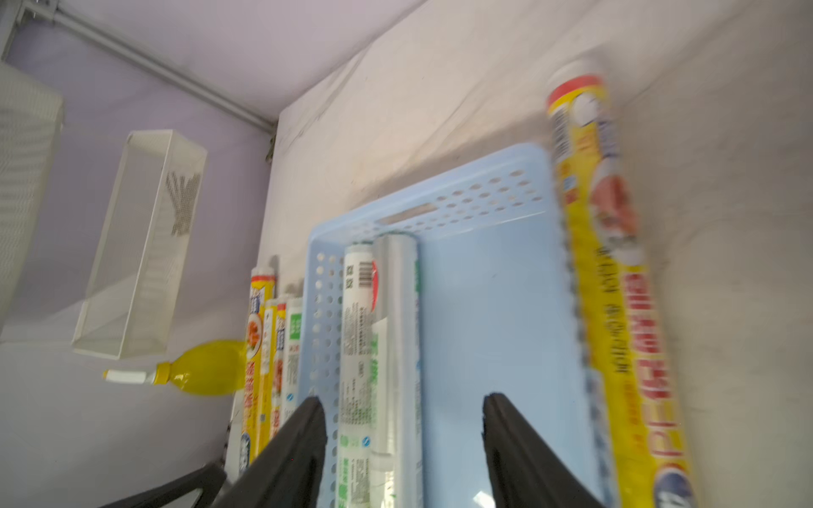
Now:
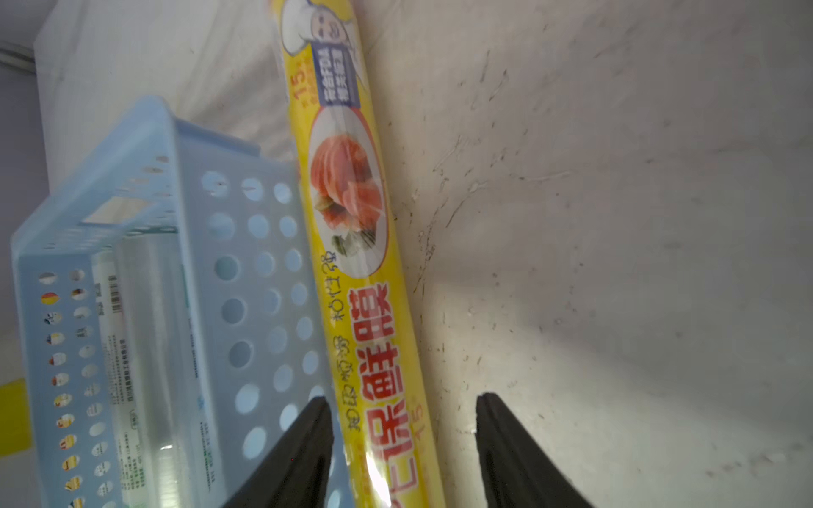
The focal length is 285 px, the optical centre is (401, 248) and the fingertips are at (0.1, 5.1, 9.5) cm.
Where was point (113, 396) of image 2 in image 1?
[349, 348]
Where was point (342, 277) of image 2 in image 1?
[617, 264]
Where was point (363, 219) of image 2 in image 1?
[630, 228]
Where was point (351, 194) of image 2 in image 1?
[621, 211]
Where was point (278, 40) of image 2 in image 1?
[562, 117]
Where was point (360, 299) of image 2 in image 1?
[633, 280]
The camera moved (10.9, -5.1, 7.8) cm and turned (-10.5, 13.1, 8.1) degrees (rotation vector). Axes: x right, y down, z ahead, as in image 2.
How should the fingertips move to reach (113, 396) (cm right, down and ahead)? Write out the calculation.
In image 1: (349, 348)
Lens distortion: small
Without the rotation = (349, 348) rotated by (10.5, -13.1, -8.1) degrees = (294, 308)
Parallax in x = 294 − 113 = 181 px
Pixels from centre = 294 − 401 = -107 px
Depth = (focal length × move right − pixels from centre × move ahead) / parallax = (285 × 10.9 − (-107) × 7.8) / 181 = (3106.5 − (-834.6)) / 181 = 3941.1 / 181 = 21.8 cm
Right of the camera ≈ -22.1 cm
Down from the camera ≈ 10.6 cm
Offset = (right, down, depth) − fingertips = (-22.1, 10.6, 21.8) − (0.1, 5.1, 9.5) = (-22.2, 5.5, 12.3) cm
Would closing now pinch that exact spot? no
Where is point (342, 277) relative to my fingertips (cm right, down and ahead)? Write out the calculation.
In image 1: (617, 264)
Lens distortion: small
Without the rotation = (617, 264) rotated by (10.5, -13.1, -8.1) degrees = (527, 190)
Parallax in x = 527 − 342 = 185 px
Pixels from centre = 527 − 401 = 126 px
Depth = (focal length × move right − pixels from centre × move ahead) / parallax = (285 × 10.9 − 126 × 7.8) / 185 = (3106.5 − 982.8) / 185 = 2123.7 / 185 = 11.5 cm
Right of the camera = (x − centre x) × depth / focal length = (342 − 401) × 11.5 / 285 = -2.4 cm
Down from the camera = (y − centre y) × depth / focal length = (277 − 248) × 11.5 / 285 = 1.2 cm
Offset = (right, down, depth) − fingertips = (-2.4, 1.2, 11.5) − (0.1, 5.1, 9.5) = (-2.5, -3.9, 2.0) cm
Would closing now pinch that exact spot? no
